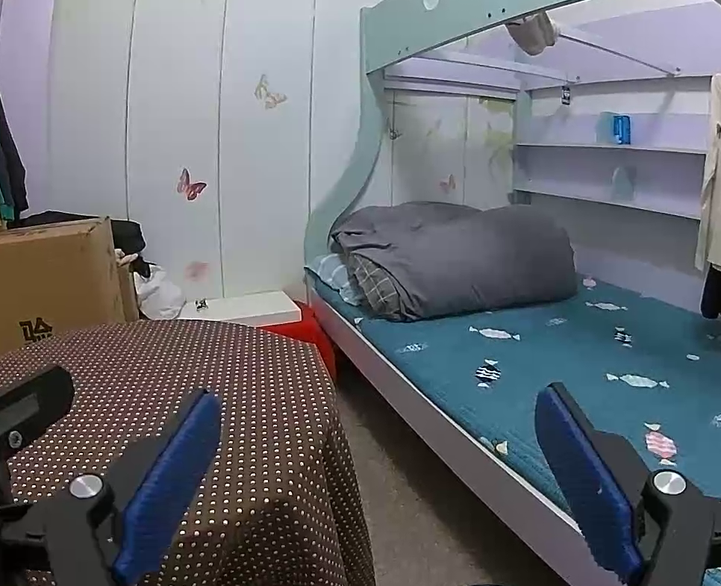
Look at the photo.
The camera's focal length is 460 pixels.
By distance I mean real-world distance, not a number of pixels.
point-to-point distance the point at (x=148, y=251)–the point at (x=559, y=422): 1.95 metres
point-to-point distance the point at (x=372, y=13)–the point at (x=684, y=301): 1.78 metres
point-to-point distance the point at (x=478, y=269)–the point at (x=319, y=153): 0.88 metres
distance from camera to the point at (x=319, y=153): 1.95 metres
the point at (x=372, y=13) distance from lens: 1.73 metres
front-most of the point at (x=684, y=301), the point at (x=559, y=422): the point at (x=559, y=422)
